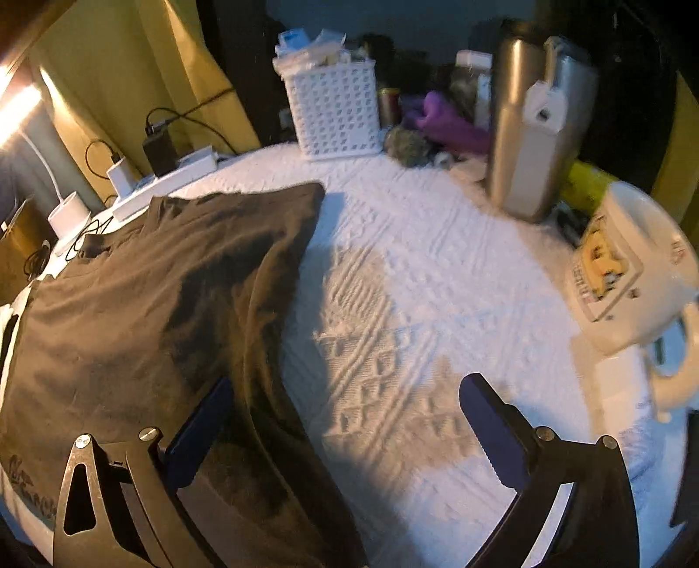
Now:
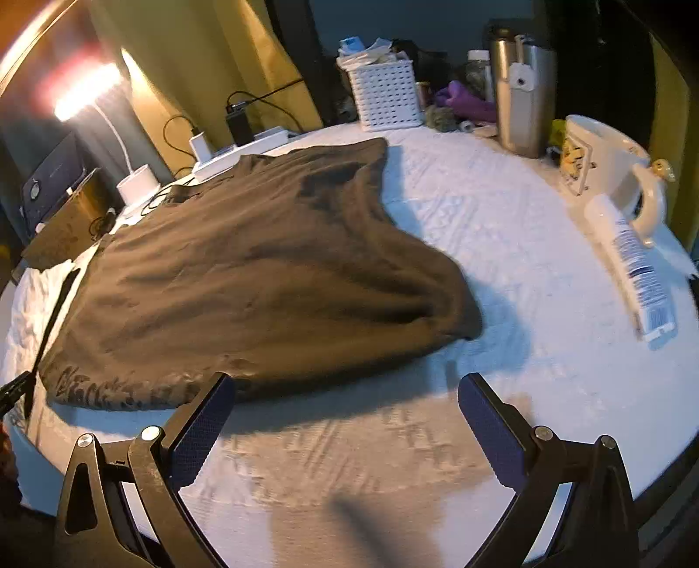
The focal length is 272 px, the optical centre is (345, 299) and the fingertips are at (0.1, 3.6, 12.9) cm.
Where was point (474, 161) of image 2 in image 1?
[446, 236]
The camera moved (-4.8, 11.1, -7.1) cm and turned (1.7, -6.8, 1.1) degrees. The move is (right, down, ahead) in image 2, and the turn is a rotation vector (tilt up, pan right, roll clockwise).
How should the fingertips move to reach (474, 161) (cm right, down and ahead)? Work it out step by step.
Match in image 1: (446, 236)
Lens distortion: too large to triangulate
Estimated depth ≈ 25.2 cm
Right of the camera ≈ 14.4 cm
Down from the camera ≈ -15.5 cm
From the fingertips = (right, down, depth) - fingertips = (14.4, -15.5, 25.2) - (0.1, 3.6, 12.9) = (14.3, -19.1, 12.3) cm
Between the fingers? no
